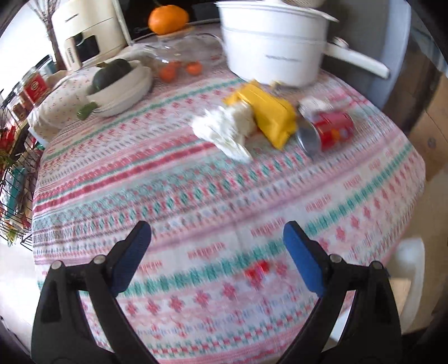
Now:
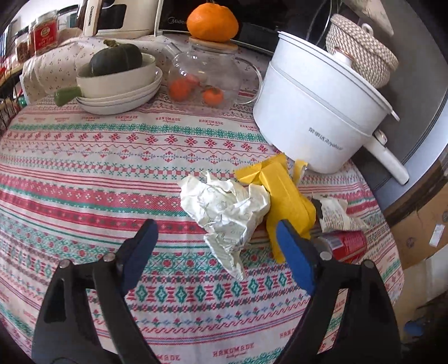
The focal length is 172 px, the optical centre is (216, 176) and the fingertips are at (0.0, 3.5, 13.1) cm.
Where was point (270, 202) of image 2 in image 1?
[252, 108]
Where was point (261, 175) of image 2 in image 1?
[240, 95]
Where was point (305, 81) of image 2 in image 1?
[250, 27]
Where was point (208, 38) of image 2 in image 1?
[170, 30]
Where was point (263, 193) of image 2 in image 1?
[244, 103]
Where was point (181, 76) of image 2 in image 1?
[165, 64]
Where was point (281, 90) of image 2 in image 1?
[235, 40]
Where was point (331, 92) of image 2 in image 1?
[272, 25]
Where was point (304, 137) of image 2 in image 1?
[268, 64]
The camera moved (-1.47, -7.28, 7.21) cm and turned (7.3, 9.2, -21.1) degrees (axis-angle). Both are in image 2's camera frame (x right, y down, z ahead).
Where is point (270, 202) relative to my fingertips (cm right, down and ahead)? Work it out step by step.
In image 1: (252, 108)
Lens distortion: too large to triangulate
Depth by eye: about 16.1 cm
Right of the camera: about 5.2 cm
Down from the camera: about 2.6 cm
From the fingertips = (right, down, depth) - fingertips = (5.2, 2.6, 16.1) - (0.0, 3.5, 13.1) = (5.2, -0.9, 3.0) cm
Would closing now pinch that exact spot? no
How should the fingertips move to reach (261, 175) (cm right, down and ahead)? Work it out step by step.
In image 1: (240, 95)
Lens distortion: too large to triangulate
Depth by eye: about 17.1 cm
Right of the camera: about 4.6 cm
Down from the camera: about -0.2 cm
From the fingertips = (right, down, depth) - fingertips = (4.6, -0.2, 17.1) - (0.0, 3.5, 13.1) = (4.6, -3.7, 4.0) cm
Would closing now pinch that exact spot? no
